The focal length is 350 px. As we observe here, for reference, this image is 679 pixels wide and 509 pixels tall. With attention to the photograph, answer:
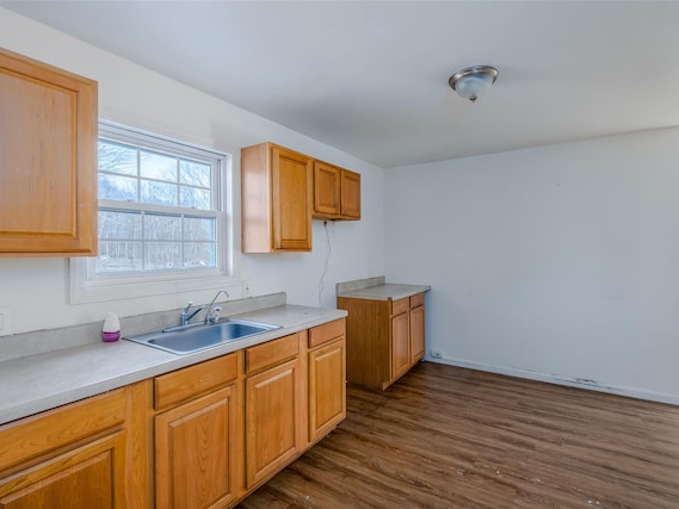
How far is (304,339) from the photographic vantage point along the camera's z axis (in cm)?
223

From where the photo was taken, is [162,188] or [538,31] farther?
[162,188]

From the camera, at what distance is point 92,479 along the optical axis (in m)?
1.24

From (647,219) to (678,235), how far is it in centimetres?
25

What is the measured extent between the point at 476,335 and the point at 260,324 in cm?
268

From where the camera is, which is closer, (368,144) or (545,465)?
(545,465)

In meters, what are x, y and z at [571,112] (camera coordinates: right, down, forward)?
(1.78, -1.09, 2.62)

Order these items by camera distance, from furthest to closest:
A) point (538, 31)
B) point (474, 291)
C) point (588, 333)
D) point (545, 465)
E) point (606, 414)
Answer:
point (474, 291)
point (588, 333)
point (606, 414)
point (545, 465)
point (538, 31)

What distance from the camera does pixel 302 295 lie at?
3.14 meters

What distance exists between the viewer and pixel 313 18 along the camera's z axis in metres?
1.58

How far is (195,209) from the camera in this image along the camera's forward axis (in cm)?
235

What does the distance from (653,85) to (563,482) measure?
252 centimetres

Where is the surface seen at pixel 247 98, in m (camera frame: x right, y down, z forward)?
(-0.64, -1.09, 2.43)

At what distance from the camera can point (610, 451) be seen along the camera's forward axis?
227 centimetres

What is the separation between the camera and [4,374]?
1.32 meters

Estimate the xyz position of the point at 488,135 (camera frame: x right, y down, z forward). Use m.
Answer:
(1.36, -1.09, 3.14)

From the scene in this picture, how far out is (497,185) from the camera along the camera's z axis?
3.72 meters

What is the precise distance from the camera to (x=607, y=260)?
3.19 metres

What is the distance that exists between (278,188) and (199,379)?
1358 millimetres

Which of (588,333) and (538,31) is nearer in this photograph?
(538,31)

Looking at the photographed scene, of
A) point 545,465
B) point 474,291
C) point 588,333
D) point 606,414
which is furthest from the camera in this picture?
point 474,291

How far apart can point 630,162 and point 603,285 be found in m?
1.14

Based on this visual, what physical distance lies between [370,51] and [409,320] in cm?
259
